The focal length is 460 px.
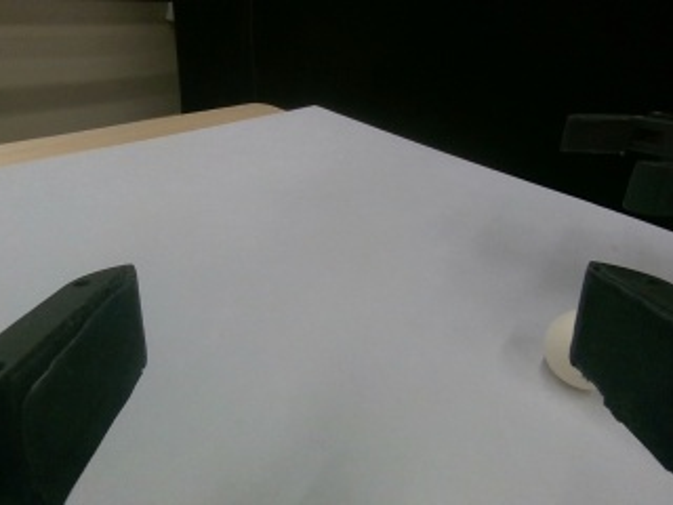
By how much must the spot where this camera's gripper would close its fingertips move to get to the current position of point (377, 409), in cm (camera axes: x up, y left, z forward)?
(-6.5, -1.5, 9.8)

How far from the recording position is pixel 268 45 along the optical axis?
125.1 cm

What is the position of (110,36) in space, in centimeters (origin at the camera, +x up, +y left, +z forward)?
(70.7, 74.1, 144.8)

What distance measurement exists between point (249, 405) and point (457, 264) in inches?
7.46

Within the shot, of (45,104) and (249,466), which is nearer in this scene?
(249,466)

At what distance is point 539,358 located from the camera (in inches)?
10.21

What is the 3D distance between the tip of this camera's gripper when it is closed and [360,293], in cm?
17.0

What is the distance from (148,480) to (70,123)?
5.288 ft

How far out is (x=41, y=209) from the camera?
0.992 ft

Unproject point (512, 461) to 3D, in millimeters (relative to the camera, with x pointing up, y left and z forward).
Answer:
(-90, -76, 200)

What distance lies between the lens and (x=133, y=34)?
4.940 ft

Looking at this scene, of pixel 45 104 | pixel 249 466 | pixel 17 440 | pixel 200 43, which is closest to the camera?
pixel 17 440

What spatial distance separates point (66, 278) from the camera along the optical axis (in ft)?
0.816

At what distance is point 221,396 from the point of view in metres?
0.202

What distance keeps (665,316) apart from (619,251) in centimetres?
36.1

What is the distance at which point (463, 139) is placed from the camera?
0.930 meters

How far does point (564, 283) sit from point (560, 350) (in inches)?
4.37

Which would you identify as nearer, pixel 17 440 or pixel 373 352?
pixel 17 440

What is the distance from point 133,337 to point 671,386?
8.7cm

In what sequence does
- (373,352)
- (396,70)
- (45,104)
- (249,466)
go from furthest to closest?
(45,104), (396,70), (373,352), (249,466)

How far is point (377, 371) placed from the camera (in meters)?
0.231

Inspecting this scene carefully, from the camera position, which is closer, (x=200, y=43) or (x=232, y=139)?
(x=232, y=139)

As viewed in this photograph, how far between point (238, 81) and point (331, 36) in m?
0.374

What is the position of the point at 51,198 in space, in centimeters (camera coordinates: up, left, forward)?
(3.9, 20.5, 31.6)

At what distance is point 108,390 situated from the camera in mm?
72

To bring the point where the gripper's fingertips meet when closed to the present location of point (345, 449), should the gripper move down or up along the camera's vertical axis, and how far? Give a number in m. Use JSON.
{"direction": "down", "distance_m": 0.075}

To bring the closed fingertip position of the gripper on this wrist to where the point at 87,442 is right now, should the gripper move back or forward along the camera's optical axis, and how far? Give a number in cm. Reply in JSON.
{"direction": "back", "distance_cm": 4.8}
